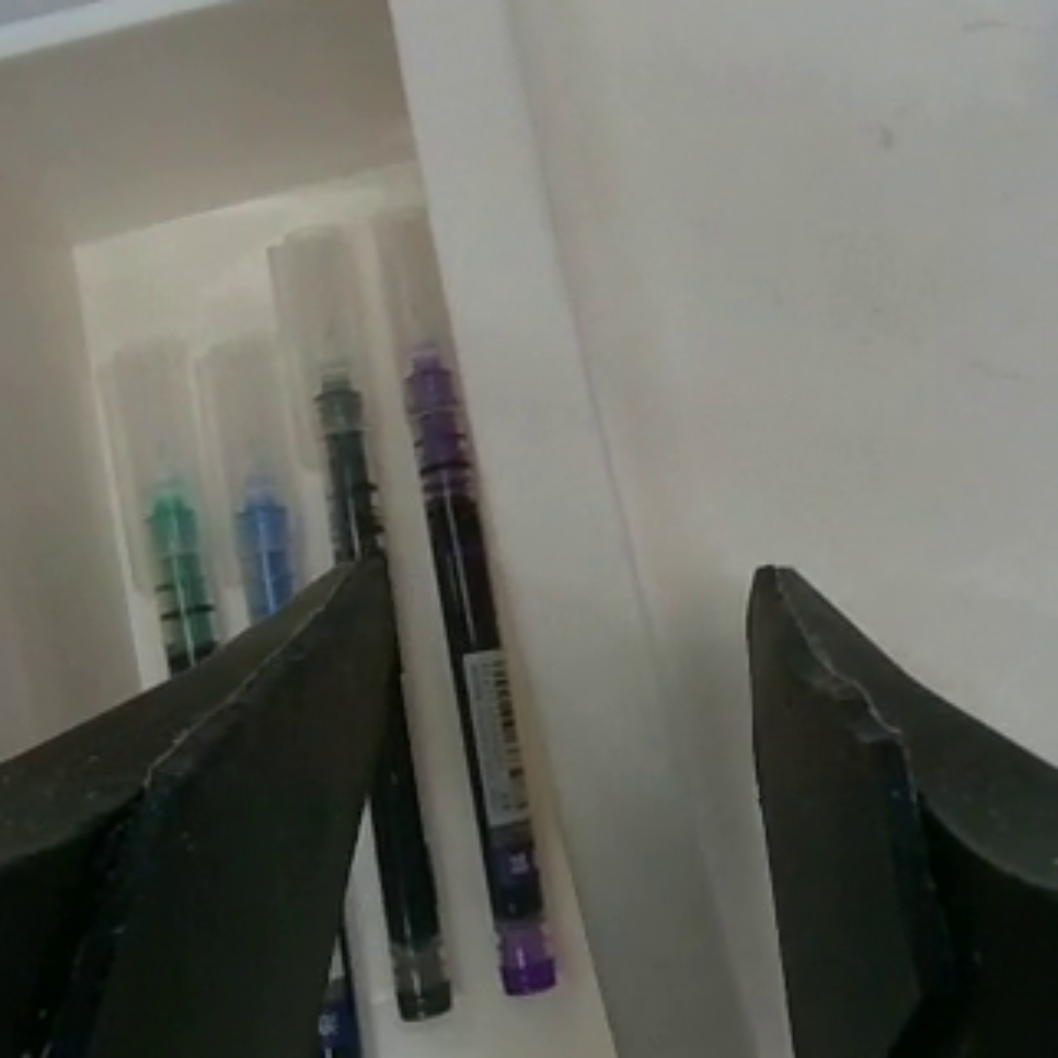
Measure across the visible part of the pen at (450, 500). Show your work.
True size ~ 14.1 cm
Edges: (403, 219), (533, 993)
Size in pixels = sqrt((533 - 403)**2 + (993 - 219)**2) = 785 px
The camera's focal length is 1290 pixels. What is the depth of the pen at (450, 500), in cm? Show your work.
Distance = focal length * true size / size in pixels = 1290 * 14.1 / 785 = 23.2 cm
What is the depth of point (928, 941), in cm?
6.6
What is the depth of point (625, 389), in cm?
16.4
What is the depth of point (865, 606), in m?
0.161
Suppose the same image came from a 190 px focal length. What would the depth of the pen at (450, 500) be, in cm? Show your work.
Distance = focal length * true size / size in pixels = 190 * 14.1 / 785 = 3.4 cm
